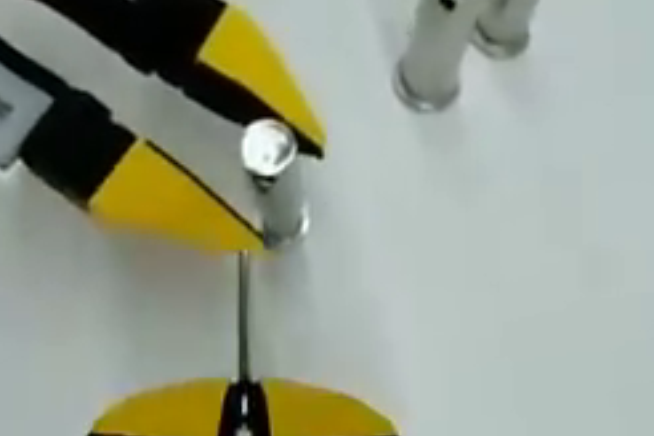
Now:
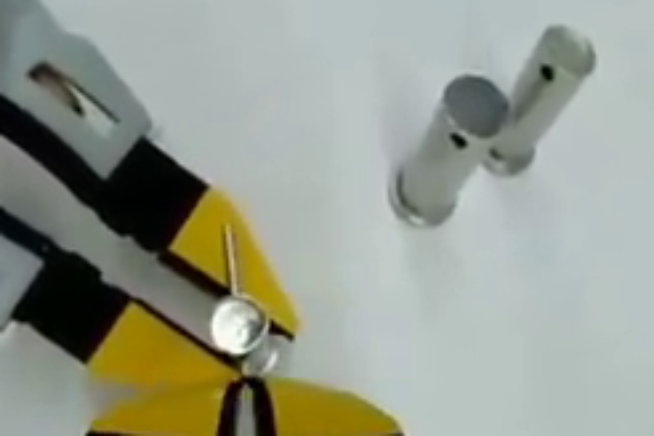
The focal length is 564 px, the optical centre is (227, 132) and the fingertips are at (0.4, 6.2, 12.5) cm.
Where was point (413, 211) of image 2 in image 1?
[416, 97]
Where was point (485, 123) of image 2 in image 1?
out of view
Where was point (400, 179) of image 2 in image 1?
[401, 70]
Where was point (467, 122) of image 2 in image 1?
out of view
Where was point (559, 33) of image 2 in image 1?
out of view
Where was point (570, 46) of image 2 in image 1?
out of view
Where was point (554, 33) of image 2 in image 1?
out of view
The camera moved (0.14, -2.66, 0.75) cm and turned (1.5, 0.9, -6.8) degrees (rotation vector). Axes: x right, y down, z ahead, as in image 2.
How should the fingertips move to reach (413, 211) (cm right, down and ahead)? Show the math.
Same point in image 1: (416, 97)
Lens distortion: small
With the camera's turn undone = (416, 97) rotated by (-1.5, -0.9, 6.8) degrees = (408, 134)
Parallax in y = 134 - 211 = -77 px
Pixels from centre = 134 - 132 = 2 px
Depth = (focal length × move down - pixels from centre × move ahead) / parallax = (564 × (-2.66) - 2 × 0.75) / (-77) = (-1500.24 - 1.5) / (-77) = -1501.74 / (-77) = 19.5 cm
Right of the camera ≈ 6.7 cm
Down from the camera ≈ 2.8 cm
Offset = (right, down, depth) - fingertips = (6.7, 2.8, 19.5) - (0.4, 6.2, 12.5) = (6.3, -3.4, 7.0) cm
Between the fingers? no
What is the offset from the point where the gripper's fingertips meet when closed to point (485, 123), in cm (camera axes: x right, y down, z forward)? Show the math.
Same point in image 1: out of view, so can't triangulate
Depth by eye ≈ 13.7 cm
Right of the camera ≈ 6.7 cm
Down from the camera ≈ -0.2 cm
Offset = (right, down, depth) - fingertips = (6.7, -0.2, 13.7) - (0.4, 6.2, 12.5) = (6.3, -6.4, 1.2) cm
Between the fingers? no
